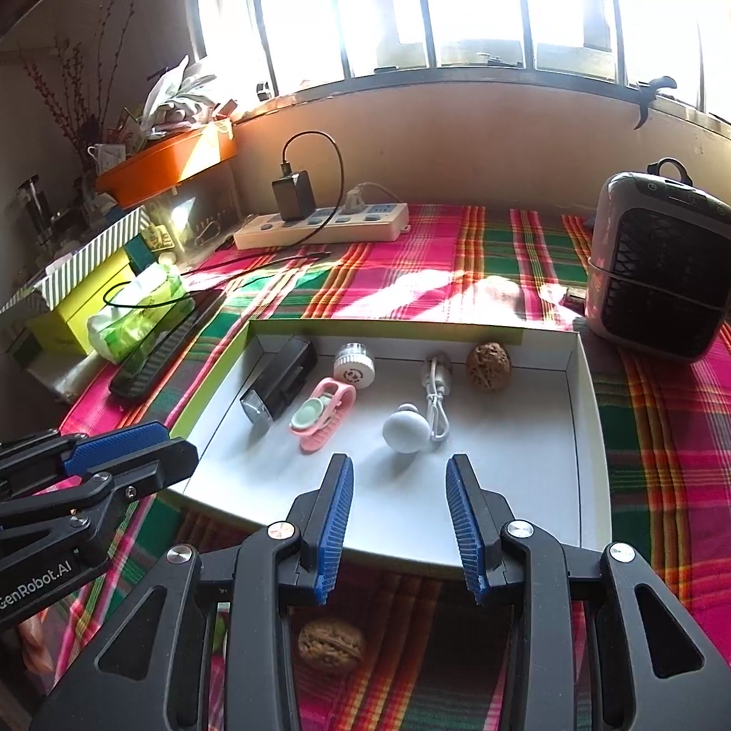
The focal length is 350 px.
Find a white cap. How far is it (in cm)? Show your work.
Location: (353, 366)
Endpoints: (354, 343), (354, 386)
Apparent size = 386 - 343 = 43 px
Real size ≈ 2.8 cm
Distance from the camera = focal length * real size / apparent size = 350 * 2.8 / 43 = 22.8 cm
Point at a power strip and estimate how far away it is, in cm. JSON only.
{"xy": [381, 221], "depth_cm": 38.1}
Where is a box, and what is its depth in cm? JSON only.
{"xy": [531, 440], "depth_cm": 18.9}
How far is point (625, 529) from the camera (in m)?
0.14
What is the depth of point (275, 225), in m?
0.44
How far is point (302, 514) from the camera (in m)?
0.08
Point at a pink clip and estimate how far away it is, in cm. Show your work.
Location: (312, 437)
Endpoints: (299, 444), (343, 383)
Apparent size = sqrt((343 - 299)^2 + (444 - 383)^2) = 75 px
Real size ≈ 4.7 cm
Distance from the camera = focal length * real size / apparent size = 350 * 4.7 / 75 = 21.9 cm
